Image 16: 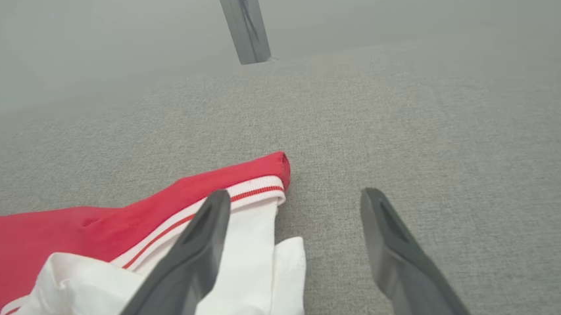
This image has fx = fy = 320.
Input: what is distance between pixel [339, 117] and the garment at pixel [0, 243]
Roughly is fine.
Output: That's roughly 25 cm.
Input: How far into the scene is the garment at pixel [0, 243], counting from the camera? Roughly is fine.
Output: About 21 cm.
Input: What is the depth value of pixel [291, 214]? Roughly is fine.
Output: Maybe 19 cm.
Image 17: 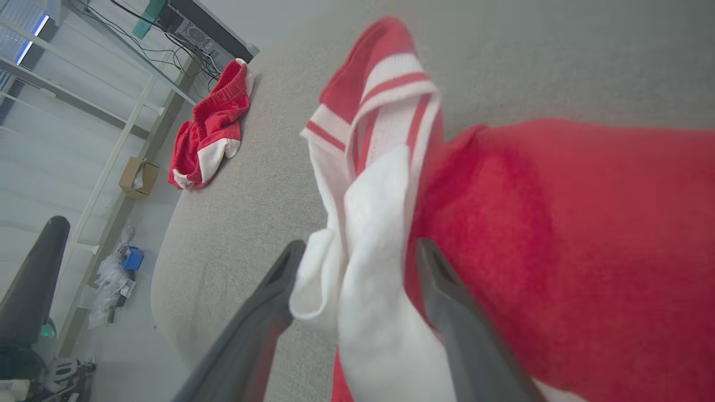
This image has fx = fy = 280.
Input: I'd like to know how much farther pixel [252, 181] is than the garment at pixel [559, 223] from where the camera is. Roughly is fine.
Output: 18 cm, approximately.
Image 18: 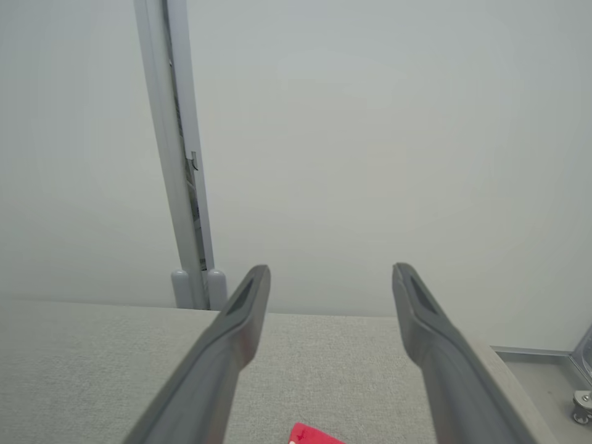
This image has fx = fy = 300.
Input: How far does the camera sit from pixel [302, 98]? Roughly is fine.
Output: It's roughly 45 cm from the lens.
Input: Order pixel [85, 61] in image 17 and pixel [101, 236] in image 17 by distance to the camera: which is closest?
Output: Pixel [85, 61] in image 17 is closer.
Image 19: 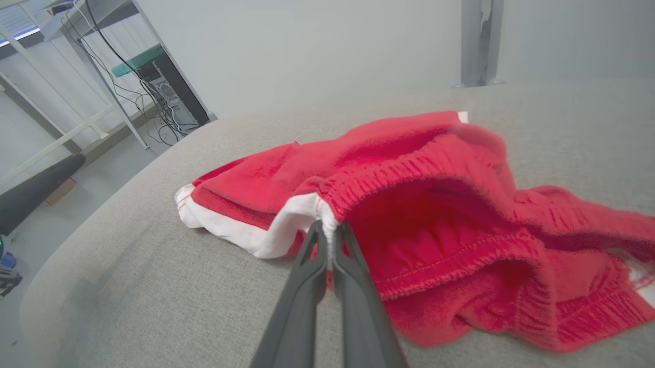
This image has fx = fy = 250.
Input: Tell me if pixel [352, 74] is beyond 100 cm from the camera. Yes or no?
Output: No
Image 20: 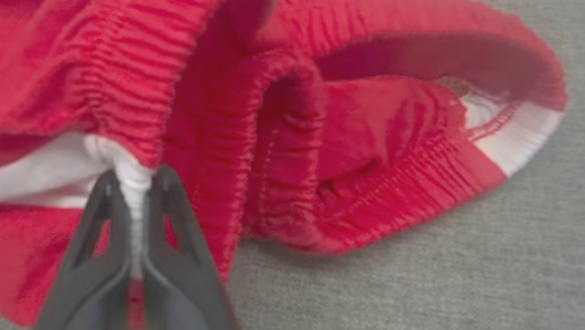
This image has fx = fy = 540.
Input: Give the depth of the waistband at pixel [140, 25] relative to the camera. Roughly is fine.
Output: Roughly 9 cm.
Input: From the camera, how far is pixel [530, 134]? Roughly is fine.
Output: Its depth is about 16 cm.
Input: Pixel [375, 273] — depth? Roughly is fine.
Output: 15 cm, roughly.
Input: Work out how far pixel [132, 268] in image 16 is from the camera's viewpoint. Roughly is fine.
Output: Maybe 16 cm.
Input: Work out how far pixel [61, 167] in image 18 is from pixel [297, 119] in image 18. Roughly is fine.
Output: Somewhere around 38 cm.
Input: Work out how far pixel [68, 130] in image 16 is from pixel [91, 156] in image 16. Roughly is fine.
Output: Somewhere around 8 cm.
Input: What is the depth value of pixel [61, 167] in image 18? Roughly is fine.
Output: I'd say 52 cm.
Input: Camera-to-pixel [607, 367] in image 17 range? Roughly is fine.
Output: Approximately 8 cm.
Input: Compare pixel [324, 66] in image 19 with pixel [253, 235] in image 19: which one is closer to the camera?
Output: Going with pixel [253, 235] in image 19.
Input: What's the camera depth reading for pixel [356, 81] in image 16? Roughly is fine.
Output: Looks like 29 cm.
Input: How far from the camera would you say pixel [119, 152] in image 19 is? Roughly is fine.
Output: 162 cm from the camera.
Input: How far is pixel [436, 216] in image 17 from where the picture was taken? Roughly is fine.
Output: I'd say 13 cm.
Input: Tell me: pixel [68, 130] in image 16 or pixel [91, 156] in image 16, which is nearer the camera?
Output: Going with pixel [91, 156] in image 16.
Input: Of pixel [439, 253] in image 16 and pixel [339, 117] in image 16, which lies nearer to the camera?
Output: It looks like pixel [439, 253] in image 16 is nearer.
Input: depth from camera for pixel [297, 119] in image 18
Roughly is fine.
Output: 46 cm from the camera.
